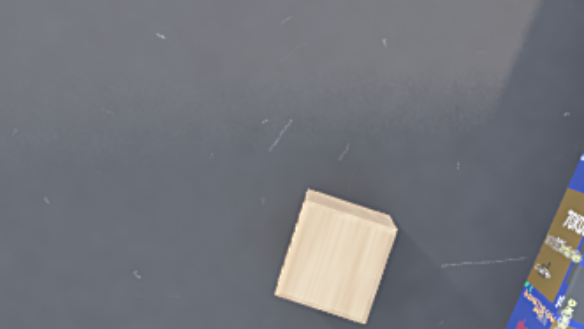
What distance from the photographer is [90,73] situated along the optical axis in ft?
0.791

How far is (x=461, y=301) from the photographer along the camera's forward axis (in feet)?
0.794

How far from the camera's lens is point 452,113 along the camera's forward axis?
0.778ft

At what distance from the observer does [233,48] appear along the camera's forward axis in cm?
23.9

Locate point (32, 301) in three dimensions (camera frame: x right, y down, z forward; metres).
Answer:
(-0.082, 0.043, 0.248)

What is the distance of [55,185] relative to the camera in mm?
245

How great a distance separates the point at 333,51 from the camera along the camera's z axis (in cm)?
23.7

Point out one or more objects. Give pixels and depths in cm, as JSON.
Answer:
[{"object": "block", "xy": [336, 257], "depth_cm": 21.3}]

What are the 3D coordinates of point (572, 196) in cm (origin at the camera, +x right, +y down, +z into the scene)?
(8.5, 1.0, 23.0)

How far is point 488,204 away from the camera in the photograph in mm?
239

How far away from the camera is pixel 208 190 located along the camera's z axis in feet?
0.796
